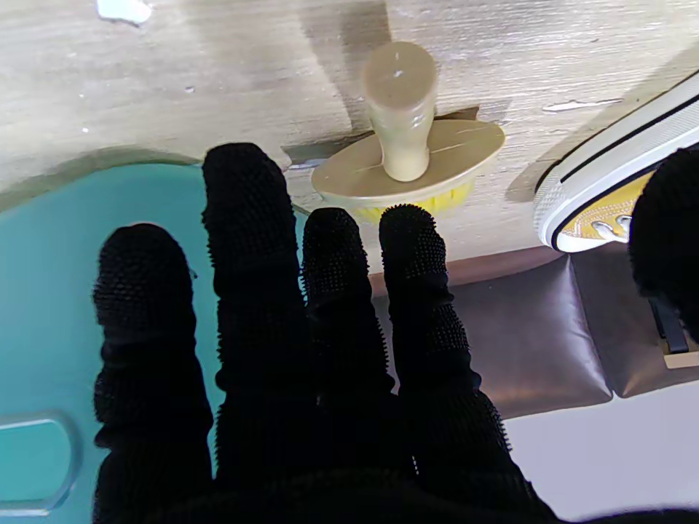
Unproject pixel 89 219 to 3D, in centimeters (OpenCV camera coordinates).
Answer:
(-10.2, -1.7, 15.3)

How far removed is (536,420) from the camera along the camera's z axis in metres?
0.537

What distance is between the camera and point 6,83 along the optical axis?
11.2cm

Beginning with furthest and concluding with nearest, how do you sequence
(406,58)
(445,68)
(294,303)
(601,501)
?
(601,501) > (445,68) > (406,58) > (294,303)

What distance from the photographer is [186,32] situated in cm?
10.7

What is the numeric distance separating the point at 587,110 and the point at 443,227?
0.181m

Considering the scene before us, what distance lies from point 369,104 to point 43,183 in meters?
0.148

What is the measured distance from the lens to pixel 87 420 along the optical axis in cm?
13.3

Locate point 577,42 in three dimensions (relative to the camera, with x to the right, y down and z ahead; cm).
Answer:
(8.1, -7.8, 14.1)

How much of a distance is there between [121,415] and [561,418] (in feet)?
1.923

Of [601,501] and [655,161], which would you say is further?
[601,501]

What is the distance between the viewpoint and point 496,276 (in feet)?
1.920

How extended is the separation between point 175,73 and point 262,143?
0.173ft

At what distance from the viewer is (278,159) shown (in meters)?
0.187

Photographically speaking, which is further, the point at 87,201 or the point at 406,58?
the point at 87,201

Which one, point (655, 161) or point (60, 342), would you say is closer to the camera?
point (60, 342)

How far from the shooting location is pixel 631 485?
1.644 feet

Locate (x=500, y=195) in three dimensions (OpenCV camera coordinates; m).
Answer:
(0.112, -0.050, 0.299)

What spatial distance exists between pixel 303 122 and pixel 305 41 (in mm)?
43

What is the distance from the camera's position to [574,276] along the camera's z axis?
0.571m

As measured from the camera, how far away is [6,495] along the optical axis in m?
0.137

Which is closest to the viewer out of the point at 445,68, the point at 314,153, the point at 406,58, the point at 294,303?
the point at 294,303

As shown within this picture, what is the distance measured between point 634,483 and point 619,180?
48.7cm
